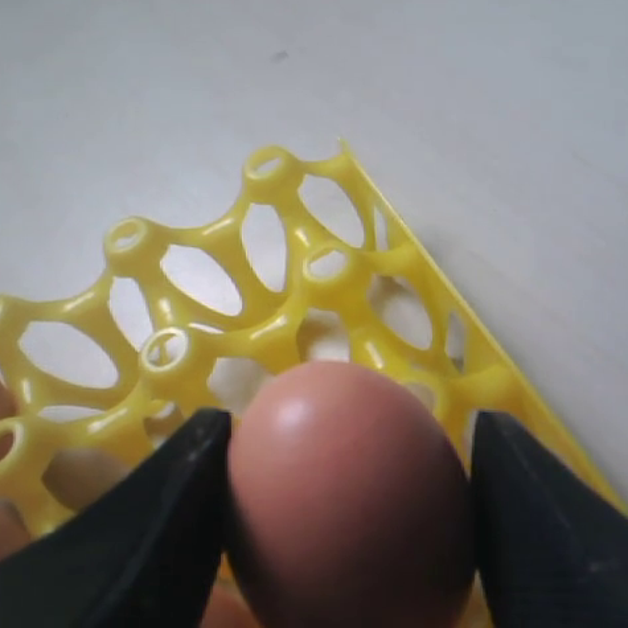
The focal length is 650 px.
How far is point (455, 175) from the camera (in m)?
0.24
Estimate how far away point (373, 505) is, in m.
0.10
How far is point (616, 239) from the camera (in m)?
0.21
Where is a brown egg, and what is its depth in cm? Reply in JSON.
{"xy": [351, 521], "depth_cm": 9.5}
